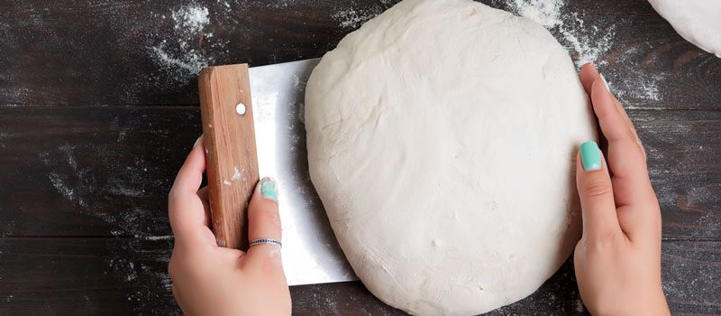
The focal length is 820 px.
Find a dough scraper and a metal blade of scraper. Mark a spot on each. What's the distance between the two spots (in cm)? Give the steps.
Dough scraper: pixel (272, 151), depth ~ 53.2 cm
Metal blade of scraper: pixel (293, 174), depth ~ 53.4 cm
Offset across the image ~ 2.0 cm
Depth offset = 53.4 - 53.2 = 0.2 cm
Straight-line distance = sqrt(offset across the image**2 + depth offset**2) = sqrt(2.0**2 + 0.2**2) = 2.0 cm
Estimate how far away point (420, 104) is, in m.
0.49
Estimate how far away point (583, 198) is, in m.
0.49
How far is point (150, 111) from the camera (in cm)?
58.8
